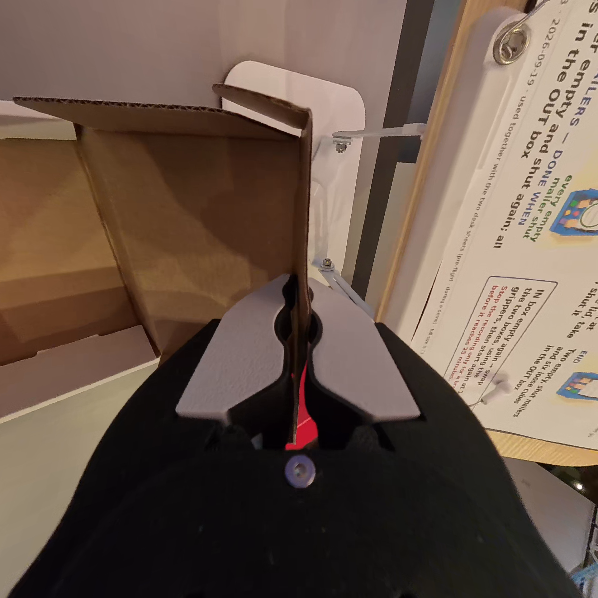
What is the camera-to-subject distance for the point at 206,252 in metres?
0.146

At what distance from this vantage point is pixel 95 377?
172mm

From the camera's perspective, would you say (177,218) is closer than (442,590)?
No

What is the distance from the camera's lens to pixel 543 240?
13.4cm

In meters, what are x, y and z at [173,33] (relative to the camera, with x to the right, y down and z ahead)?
(-0.081, -0.171, 0.162)

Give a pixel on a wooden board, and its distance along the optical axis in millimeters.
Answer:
(413, 206), 139 millimeters

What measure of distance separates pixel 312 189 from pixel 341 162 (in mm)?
56

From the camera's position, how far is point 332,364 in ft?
0.252

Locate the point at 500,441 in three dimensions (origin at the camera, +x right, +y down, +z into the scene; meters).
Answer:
(0.176, 0.124, 0.219)

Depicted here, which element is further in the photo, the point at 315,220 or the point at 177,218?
the point at 315,220

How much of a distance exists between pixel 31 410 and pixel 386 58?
1.406 feet

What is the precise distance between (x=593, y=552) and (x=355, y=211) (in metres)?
6.926

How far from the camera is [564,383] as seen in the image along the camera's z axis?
17.8 cm

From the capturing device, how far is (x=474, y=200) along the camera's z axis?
0.124 m

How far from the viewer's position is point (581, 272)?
14.0 cm

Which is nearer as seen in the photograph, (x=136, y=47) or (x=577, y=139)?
(x=577, y=139)

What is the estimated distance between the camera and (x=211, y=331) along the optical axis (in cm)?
8.8

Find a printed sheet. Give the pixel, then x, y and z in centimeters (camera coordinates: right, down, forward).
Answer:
[517,226], at (11.4, -3.8, 13.1)

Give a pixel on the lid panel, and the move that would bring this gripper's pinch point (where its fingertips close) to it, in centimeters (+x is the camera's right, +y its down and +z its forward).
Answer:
(200, 194), offset (-5.1, -4.4, -1.4)

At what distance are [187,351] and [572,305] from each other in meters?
0.211

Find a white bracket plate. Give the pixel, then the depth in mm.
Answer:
[343, 106], 257 mm
